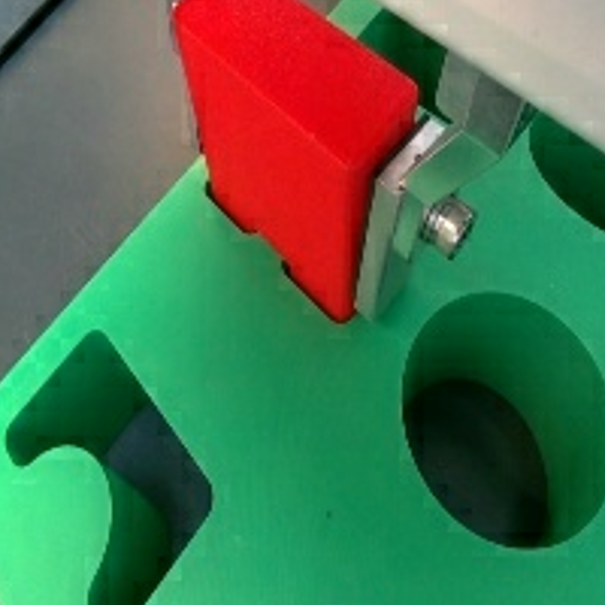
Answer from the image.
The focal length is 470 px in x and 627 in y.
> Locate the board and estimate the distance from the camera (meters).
column 225, row 479, 0.13 meters
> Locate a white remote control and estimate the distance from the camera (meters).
I can't spot any white remote control.
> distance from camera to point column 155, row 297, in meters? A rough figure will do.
0.15 meters
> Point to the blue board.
I'd need a view that shows the blue board, and this one doesn't.
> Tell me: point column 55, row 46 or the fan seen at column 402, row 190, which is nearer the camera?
I can't answer that: there isn't a fan in the photo.
